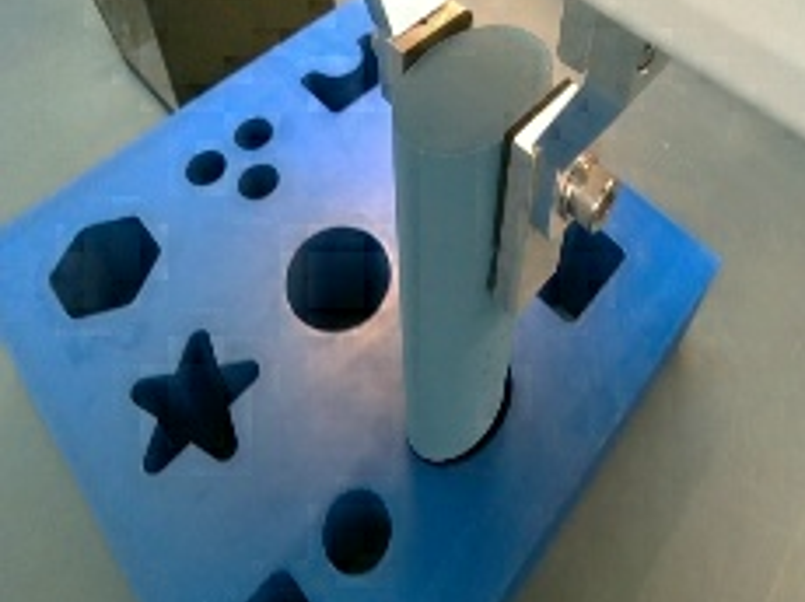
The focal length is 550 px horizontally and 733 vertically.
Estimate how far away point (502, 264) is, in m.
0.128
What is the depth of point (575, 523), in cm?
23.4
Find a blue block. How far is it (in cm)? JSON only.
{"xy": [316, 586], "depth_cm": 17.1}
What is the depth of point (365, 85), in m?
0.307
